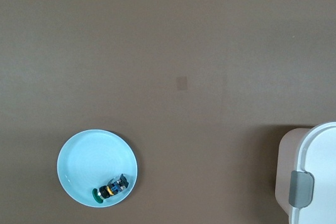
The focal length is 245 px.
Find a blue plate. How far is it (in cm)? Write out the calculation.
Position in the image: (85, 160)
Endpoints: (68, 139), (126, 197)
Span in pixels = √((126 − 68)² + (197 − 139)²) = 82 px
Real span ≈ 18.3 cm
Distance = focal length × real span ÷ span in pixels = 245 × 18.3 ÷ 82 = 54.7 cm
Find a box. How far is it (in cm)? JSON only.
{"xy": [330, 191], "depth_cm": 42.8}
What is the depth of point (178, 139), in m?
0.561
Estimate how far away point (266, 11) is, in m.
0.517
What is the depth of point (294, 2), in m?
0.514
